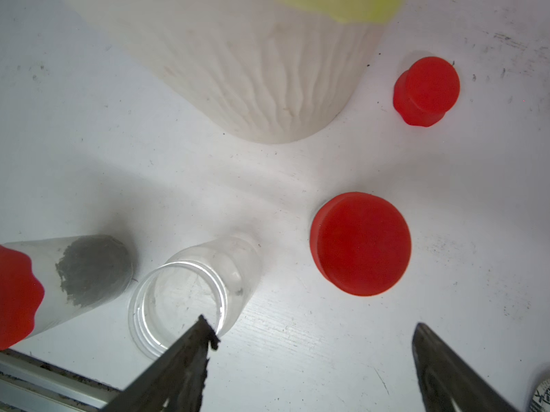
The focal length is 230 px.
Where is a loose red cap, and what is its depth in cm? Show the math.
Location: (426, 91)
Endpoints: (407, 69), (445, 113)
Apparent span = √((445 - 407)² + (113 - 69)²) = 58 px
True span ≈ 6.4 cm
Depth = focal length · true span / apparent span = 230 · 6.4 / 58 = 25.4 cm
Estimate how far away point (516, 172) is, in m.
0.295
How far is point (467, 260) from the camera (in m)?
0.288
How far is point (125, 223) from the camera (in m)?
0.277
